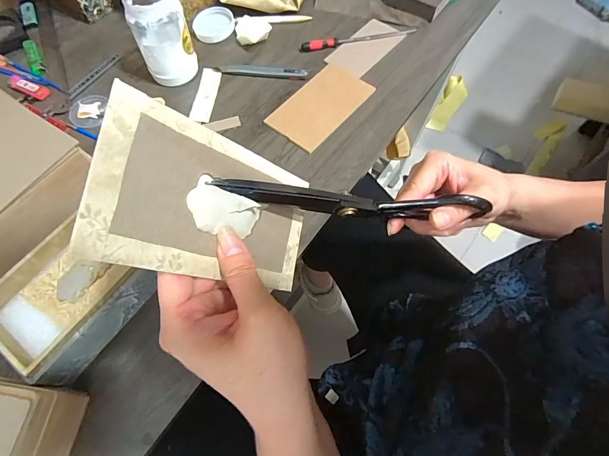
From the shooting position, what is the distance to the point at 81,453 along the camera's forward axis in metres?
0.32

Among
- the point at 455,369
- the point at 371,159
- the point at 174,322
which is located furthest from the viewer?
the point at 371,159

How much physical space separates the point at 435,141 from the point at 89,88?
125.8cm

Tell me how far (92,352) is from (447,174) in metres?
0.40

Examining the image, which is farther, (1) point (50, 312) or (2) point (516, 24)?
(2) point (516, 24)

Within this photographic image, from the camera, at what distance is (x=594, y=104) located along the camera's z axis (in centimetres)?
122.2

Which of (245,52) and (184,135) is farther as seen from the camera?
(245,52)

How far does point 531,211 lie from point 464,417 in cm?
21.8

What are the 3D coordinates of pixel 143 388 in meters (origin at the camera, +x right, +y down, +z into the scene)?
(-0.171, 0.168, 0.351)

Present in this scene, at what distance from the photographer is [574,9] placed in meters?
1.74

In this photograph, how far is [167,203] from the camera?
0.19m

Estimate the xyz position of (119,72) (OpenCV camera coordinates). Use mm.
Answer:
(-305, -255, 543)

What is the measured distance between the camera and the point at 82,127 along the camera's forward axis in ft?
1.61

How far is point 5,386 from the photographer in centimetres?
27.5

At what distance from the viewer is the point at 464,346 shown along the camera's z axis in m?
0.28

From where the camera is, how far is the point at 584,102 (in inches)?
48.81

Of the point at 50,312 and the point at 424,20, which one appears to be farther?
the point at 424,20

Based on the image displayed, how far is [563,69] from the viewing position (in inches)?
65.11

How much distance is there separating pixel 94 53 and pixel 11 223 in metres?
0.37

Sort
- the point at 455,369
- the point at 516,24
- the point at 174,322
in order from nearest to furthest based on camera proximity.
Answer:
the point at 174,322, the point at 455,369, the point at 516,24

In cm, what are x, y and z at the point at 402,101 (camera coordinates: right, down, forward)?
(14.5, -19.2, 53.6)

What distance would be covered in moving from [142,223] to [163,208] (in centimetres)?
1.5

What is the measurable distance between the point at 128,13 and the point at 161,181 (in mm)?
399
